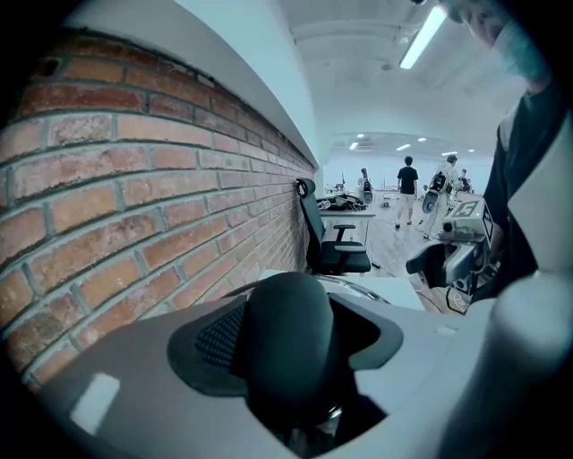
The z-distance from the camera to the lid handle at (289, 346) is 6.8 centimeters.
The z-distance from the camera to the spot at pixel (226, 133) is 34.6 centimeters.
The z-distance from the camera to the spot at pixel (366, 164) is 476.0 centimeters.
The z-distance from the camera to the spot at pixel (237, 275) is 42.2 centimeters.
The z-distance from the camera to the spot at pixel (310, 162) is 202.7 centimeters.
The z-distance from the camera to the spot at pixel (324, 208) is 168.7 centimeters.
